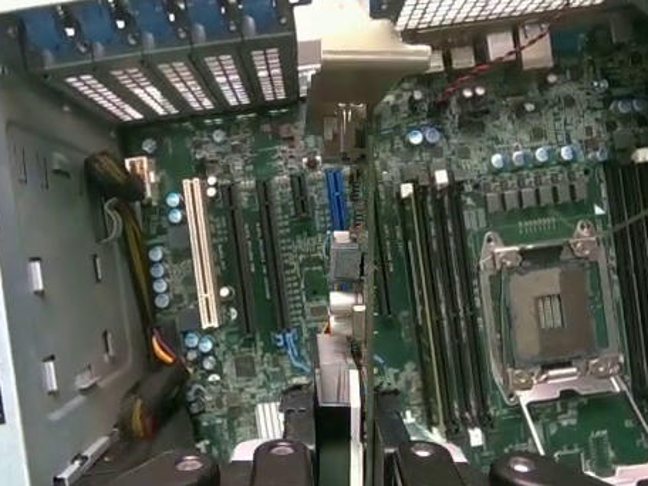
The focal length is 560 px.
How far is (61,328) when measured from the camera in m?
0.224

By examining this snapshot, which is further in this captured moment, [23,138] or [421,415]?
[421,415]

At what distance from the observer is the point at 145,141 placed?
326mm

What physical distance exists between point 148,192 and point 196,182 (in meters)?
0.027

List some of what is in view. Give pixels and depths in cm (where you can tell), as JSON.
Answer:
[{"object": "empty CPU socket", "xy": [546, 314], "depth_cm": 33.1}, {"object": "gpu", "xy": [343, 138]}]

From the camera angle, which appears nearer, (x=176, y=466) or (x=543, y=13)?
(x=176, y=466)

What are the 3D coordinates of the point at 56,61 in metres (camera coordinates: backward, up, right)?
(-0.219, 0.072, -0.107)

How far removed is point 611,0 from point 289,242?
21.6cm

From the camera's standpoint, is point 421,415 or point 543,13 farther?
point 421,415

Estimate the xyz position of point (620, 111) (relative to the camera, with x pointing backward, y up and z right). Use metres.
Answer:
(-0.330, 0.077, 0.174)

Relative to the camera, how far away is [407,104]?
33.0 cm

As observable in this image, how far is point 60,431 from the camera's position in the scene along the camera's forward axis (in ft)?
0.688

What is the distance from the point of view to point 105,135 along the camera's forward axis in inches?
11.94

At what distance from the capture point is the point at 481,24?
0.296 m

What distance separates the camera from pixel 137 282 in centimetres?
31.7

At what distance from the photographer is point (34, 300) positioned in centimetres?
20.4

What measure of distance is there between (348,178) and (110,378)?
16.8 centimetres

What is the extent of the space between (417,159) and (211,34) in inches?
5.97
